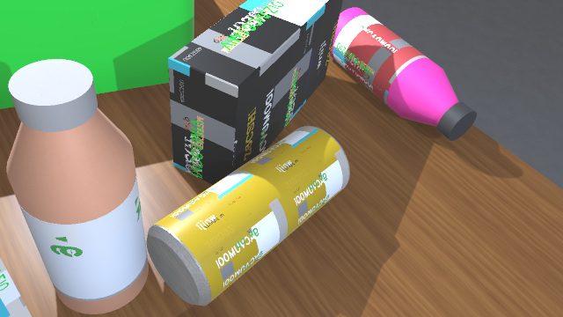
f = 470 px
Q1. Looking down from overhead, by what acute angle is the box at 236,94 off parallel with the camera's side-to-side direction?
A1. ~63°.

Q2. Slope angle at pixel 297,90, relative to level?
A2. ~90°.

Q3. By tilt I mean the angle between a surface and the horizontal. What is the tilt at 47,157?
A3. ~64°.

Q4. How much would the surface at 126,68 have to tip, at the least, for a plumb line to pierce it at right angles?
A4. ~90°.

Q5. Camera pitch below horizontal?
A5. ~45°.

